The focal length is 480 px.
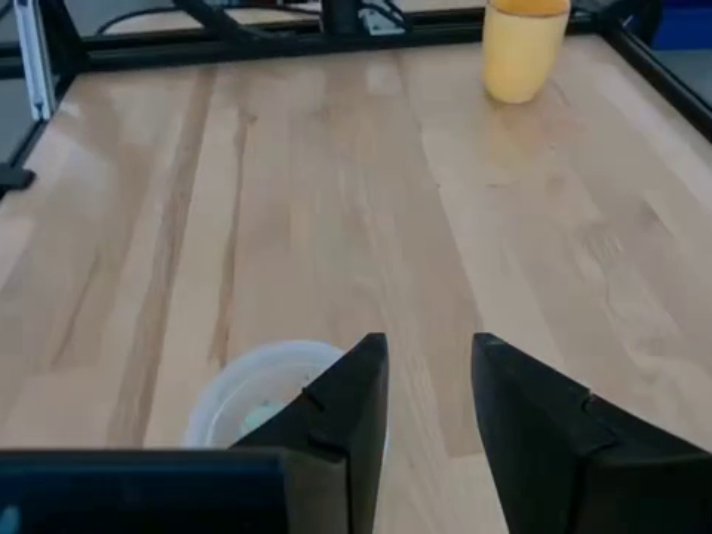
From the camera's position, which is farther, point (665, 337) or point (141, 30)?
point (141, 30)

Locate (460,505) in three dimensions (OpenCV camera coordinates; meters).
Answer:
(0.062, 0.141, 0.278)

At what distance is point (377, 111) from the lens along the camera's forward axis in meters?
0.554

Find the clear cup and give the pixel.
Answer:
(267, 390)

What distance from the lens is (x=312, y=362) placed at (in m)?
0.293

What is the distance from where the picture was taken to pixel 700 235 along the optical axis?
0.397m

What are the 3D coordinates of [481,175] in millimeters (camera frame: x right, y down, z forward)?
(124, -90, 468)

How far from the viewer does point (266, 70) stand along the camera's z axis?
0.637 metres

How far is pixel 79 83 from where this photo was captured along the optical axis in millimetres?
638

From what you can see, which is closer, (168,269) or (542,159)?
(168,269)

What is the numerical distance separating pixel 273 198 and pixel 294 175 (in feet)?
0.121

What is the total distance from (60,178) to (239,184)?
187 millimetres

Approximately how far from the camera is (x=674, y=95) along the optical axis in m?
0.532

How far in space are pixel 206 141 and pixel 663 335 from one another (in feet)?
1.547

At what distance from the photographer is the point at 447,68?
0.618 metres

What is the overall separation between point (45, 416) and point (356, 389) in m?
0.348

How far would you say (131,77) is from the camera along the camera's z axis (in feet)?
2.102

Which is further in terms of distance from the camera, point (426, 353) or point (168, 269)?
point (168, 269)
